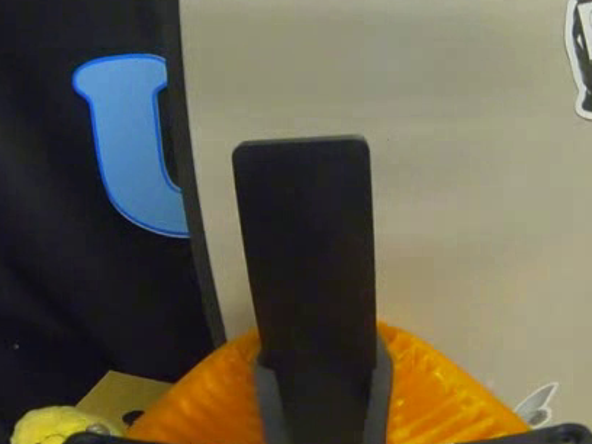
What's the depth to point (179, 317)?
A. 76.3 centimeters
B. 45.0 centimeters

A. 76.3 centimeters

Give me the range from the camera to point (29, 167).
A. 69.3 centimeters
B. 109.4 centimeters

A. 69.3 centimeters

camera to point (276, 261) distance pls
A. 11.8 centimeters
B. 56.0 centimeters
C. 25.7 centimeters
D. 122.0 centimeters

A. 11.8 centimeters

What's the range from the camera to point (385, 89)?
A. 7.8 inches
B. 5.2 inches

B. 5.2 inches

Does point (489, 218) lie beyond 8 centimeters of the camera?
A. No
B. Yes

B. Yes

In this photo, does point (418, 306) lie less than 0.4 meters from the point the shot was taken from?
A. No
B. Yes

B. Yes

